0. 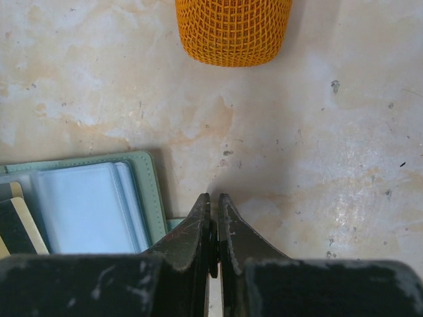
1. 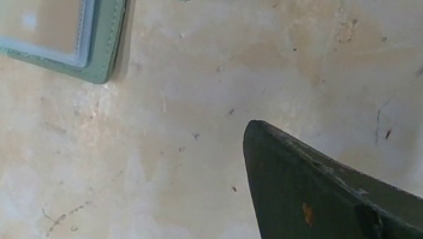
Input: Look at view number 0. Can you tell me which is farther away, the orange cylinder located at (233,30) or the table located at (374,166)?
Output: the table
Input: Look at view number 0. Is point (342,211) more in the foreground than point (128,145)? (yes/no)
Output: yes
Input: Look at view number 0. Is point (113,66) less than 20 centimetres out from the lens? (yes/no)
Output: yes
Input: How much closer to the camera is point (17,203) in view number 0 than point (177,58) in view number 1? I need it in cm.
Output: 4.0 centimetres
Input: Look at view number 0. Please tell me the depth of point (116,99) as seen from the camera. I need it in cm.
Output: ~15.8 centimetres
